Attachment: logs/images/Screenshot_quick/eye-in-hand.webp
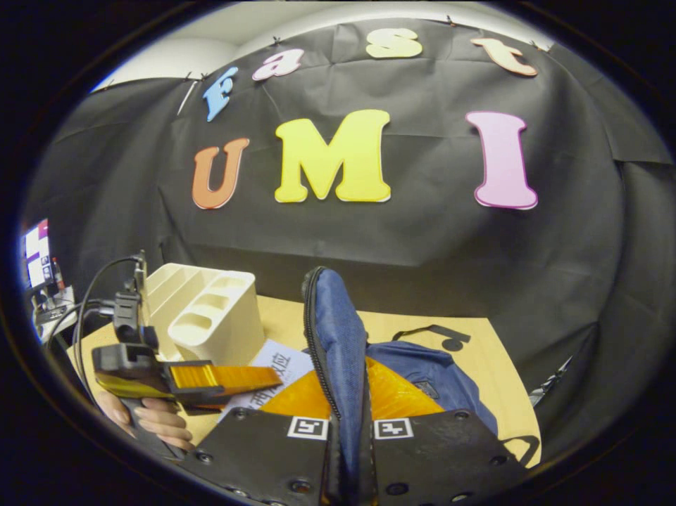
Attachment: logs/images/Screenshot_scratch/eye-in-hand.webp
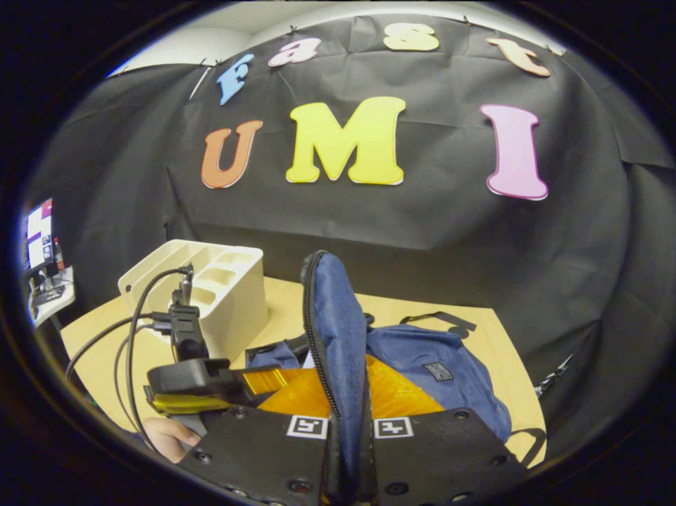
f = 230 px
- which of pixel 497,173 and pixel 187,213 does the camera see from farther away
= pixel 187,213
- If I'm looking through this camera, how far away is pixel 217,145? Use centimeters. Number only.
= 72.0
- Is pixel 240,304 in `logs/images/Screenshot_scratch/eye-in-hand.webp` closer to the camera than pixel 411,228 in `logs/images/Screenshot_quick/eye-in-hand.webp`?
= yes
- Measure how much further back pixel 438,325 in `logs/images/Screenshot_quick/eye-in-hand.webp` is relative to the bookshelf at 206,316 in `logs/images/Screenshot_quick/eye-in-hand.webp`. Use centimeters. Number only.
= 18.4
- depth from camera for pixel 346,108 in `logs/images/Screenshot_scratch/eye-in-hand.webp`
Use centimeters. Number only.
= 52.3
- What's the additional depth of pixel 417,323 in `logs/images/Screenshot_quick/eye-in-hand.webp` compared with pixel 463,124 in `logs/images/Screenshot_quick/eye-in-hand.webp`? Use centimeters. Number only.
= 13.7
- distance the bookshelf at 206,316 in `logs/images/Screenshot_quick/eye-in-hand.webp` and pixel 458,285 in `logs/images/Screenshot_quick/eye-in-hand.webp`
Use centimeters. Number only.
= 57.5
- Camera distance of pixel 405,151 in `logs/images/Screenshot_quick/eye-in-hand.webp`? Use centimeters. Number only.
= 50.0
